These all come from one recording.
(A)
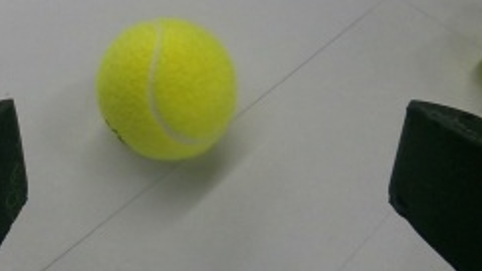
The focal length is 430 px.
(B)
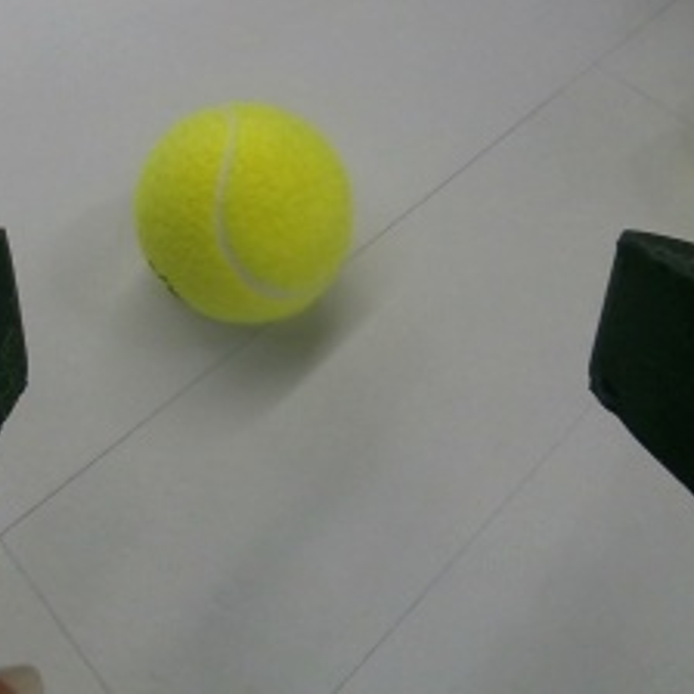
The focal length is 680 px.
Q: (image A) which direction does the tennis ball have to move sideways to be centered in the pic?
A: Right
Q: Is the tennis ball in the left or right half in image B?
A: Left
